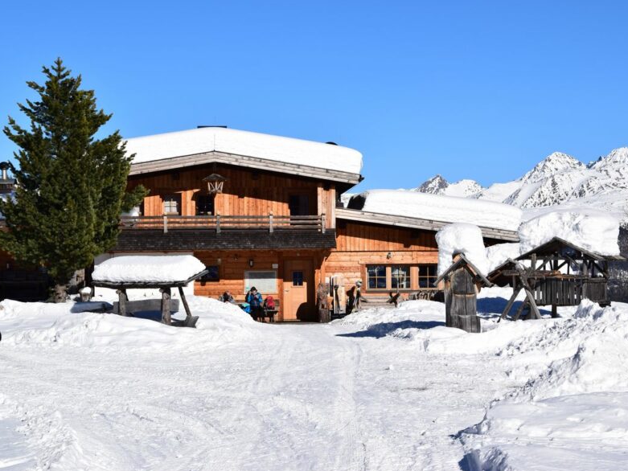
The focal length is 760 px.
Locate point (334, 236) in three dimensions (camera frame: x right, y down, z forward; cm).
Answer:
(76, 5, 2852)

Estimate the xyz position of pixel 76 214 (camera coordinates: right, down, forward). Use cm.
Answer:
(-748, -67, 2398)

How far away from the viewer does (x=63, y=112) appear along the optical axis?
25177 mm

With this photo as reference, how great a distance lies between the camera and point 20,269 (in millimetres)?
29314

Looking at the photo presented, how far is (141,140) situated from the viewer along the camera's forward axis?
29.9 metres

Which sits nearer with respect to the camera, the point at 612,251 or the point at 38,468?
the point at 38,468

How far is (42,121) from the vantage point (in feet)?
83.0

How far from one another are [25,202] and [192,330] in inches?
326

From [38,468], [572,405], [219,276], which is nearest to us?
[38,468]

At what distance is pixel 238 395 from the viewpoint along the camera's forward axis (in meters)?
11.7

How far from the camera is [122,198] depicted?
27.1 meters

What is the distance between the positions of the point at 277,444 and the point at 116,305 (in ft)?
45.0

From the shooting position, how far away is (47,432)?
8.62 metres

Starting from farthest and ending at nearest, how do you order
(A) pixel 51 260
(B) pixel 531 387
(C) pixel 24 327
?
(A) pixel 51 260 → (C) pixel 24 327 → (B) pixel 531 387

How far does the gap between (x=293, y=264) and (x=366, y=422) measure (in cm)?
2026

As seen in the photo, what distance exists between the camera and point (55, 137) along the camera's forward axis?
25150 millimetres

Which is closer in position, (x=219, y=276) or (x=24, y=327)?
(x=24, y=327)

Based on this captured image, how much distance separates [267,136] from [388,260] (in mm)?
6914

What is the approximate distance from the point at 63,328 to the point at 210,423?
10.3m

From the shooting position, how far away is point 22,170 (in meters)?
25.1

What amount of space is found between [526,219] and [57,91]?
20439mm

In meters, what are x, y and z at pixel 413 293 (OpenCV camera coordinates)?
(3.91, 2.29, 29.66)

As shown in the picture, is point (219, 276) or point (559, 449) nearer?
point (559, 449)
